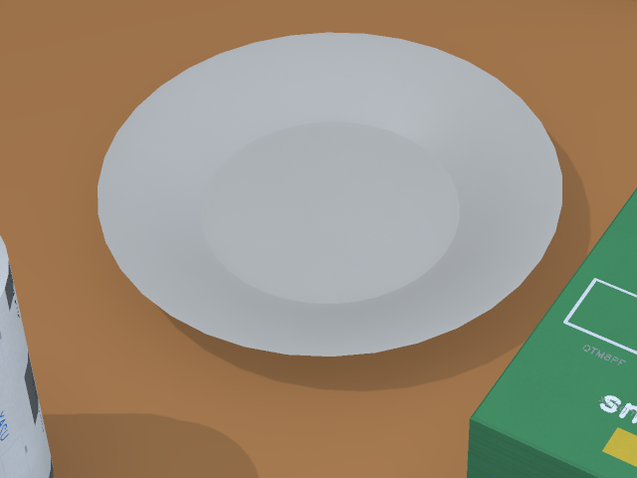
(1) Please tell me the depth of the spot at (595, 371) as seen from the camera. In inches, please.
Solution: Approx. 21.9 in
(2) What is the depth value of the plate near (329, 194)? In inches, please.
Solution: Approx. 27.7 in
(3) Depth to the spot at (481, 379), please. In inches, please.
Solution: Approx. 25.3 in
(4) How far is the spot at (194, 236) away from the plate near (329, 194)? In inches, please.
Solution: Approx. 2.2 in
